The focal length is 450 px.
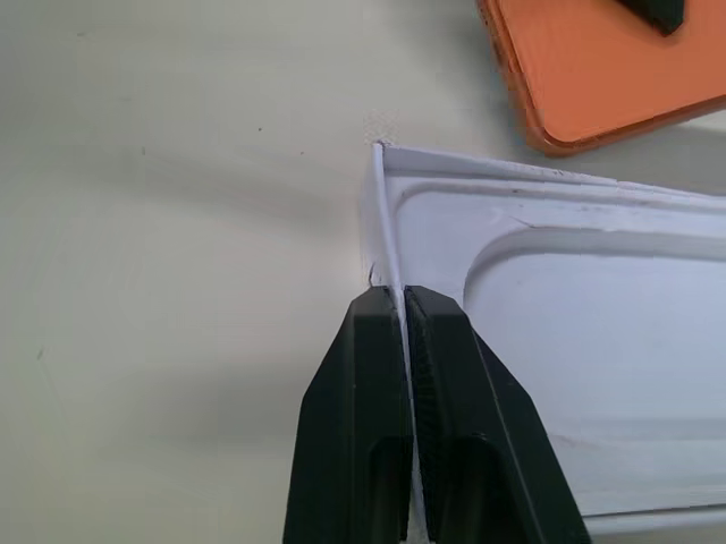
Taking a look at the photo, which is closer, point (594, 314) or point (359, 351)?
point (359, 351)

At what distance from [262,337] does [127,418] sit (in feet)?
0.107

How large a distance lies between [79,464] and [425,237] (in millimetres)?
88

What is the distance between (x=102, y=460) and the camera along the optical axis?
8.8cm

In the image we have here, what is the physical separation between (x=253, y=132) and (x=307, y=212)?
0.119 ft

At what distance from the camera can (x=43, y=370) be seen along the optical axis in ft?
0.308

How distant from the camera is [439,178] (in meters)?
0.113

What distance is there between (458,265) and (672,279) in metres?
0.069

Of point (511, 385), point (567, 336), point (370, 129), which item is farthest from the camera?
point (370, 129)

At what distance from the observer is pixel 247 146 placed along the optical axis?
0.136 meters

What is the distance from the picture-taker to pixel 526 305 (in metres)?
0.113

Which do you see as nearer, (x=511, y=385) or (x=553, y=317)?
(x=511, y=385)

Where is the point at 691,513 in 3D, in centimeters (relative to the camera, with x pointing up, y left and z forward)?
(-4.8, -6.6, 8.8)

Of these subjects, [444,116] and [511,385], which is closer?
[511,385]

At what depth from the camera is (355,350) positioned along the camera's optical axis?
71mm

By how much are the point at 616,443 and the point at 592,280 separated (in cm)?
4.3

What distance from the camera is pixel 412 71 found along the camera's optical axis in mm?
170

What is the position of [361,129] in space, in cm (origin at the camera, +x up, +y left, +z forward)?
(4.7, -0.1, 14.7)

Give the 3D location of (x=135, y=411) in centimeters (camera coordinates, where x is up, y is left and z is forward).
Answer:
(-3.0, 4.7, 9.3)

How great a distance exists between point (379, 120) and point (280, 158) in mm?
38

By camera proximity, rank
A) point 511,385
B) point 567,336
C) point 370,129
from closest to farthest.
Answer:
point 511,385 → point 567,336 → point 370,129

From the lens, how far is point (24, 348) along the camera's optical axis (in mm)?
95

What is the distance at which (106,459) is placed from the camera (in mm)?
88
